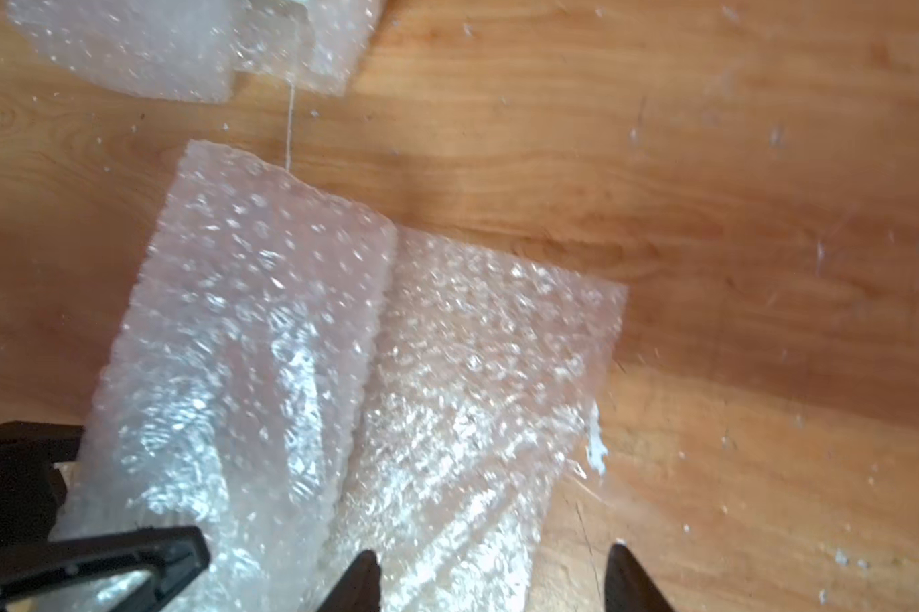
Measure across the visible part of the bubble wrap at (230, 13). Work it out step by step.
Physical span: about 15.5 cm
Edges: (7, 13), (380, 13)
Apparent span = 380 - 7 = 373 px
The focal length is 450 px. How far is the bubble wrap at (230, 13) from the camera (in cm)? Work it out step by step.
Depth = focal length * physical span / apparent span = 450 * 15.5 / 373 = 18.7 cm
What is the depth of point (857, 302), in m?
0.159
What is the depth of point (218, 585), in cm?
16.4
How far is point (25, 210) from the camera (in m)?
0.276
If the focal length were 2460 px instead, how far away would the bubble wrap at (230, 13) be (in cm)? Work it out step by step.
Depth = focal length * physical span / apparent span = 2460 * 15.5 / 373 = 102.2 cm
